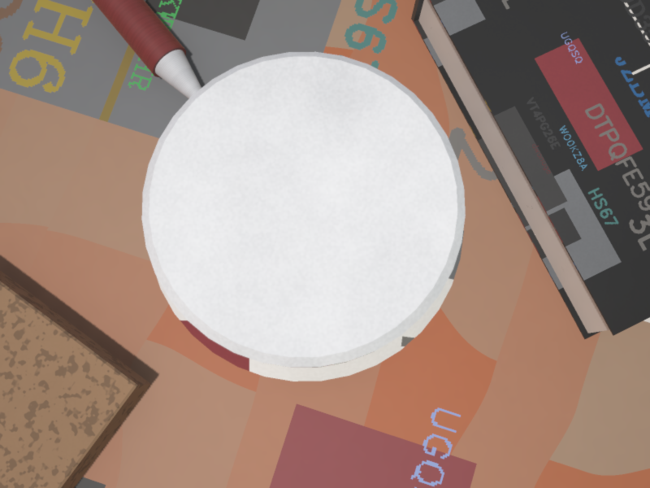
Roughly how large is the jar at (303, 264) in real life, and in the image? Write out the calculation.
Physical size ≈ 7.4 cm
Endpoints: (303, 52), (303, 381)
Apparent size = 381 − 52 = 329 px
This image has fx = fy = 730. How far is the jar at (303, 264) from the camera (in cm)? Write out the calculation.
Distance from the camera = focal length × physical size ÷ apparent size = 730 × 7.4 ÷ 329 = 16.4 cm
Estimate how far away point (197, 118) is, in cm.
15.8
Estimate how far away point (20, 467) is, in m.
0.245
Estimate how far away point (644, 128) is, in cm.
25.8
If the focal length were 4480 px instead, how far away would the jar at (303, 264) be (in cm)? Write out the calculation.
Distance from the camera = focal length × physical size ÷ apparent size = 4480 × 7.4 ÷ 329 = 100.8 cm
